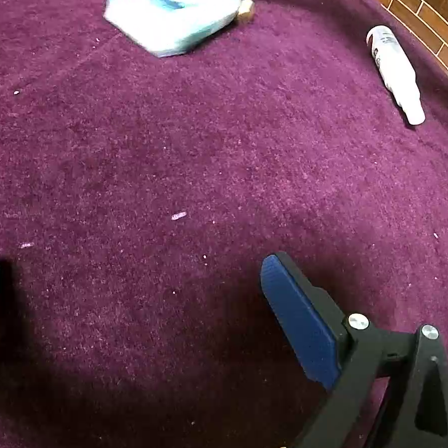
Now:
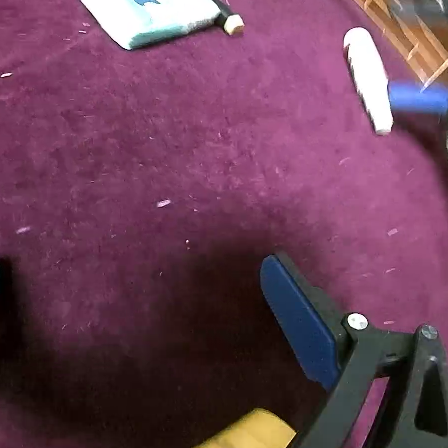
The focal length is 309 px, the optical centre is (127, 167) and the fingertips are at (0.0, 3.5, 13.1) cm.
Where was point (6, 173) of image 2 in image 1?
[13, 187]
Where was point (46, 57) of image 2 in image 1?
[58, 73]
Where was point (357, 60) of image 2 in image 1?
[382, 56]
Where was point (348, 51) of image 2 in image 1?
[372, 49]
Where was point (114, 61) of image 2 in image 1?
[127, 73]
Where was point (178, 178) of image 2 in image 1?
[193, 187]
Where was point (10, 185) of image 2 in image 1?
[16, 199]
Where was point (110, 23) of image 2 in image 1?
[134, 33]
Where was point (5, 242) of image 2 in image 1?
[8, 254]
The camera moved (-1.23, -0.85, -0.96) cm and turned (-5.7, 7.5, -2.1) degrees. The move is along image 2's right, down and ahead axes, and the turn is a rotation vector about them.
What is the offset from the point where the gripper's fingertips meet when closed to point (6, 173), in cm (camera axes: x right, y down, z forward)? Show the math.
Match in image 1: (13, 187)
Lens distortion: small
Without the rotation = (13, 187) rotated by (5.7, -7.5, 2.1) degrees = (-36, 151)
Parallax in x = -36 - 6 = -42 px
Pixels from centre = -36 - 127 = -163 px
Depth = (focal length * move right - pixels from centre * move ahead) / parallax = (309 * (-1.23) - (-163) * (-0.96)) / (-42) = (-380.07 - 156.48) / (-42) = -536.55 / (-42) = 12.8 cm
Right of the camera ~ -5.3 cm
Down from the camera ~ 0.3 cm
From the fingertips = (right, down, depth) - fingertips = (-5.3, 0.3, 12.8) - (0.0, 3.5, 13.1) = (-5.3, -3.2, -0.3) cm
If I closed now, would that point be between the fingertips? no
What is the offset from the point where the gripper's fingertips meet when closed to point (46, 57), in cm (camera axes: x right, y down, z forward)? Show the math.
Match in image 1: (58, 73)
Lens distortion: large, but it has little effect on this depth
Without the rotation = (58, 73) rotated by (5.7, -7.5, 2.1) degrees = (15, 30)
Parallax in x = 15 - 46 = -31 px
Pixels from centre = 15 - 127 = -112 px
Depth = (focal length * move right - pixels from centre * move ahead) / parallax = (309 * (-1.23) - (-112) * (-0.96)) / (-31) = (-380.07 - 107.52) / (-31) = -487.59 / (-31) = 15.7 cm
Right of the camera ~ -4.4 cm
Down from the camera ~ -6.0 cm
From the fingertips = (right, down, depth) - fingertips = (-4.4, -6.0, 15.7) - (0.0, 3.5, 13.1) = (-4.4, -9.5, 2.6) cm
If I closed now, would that point be between the fingertips? no
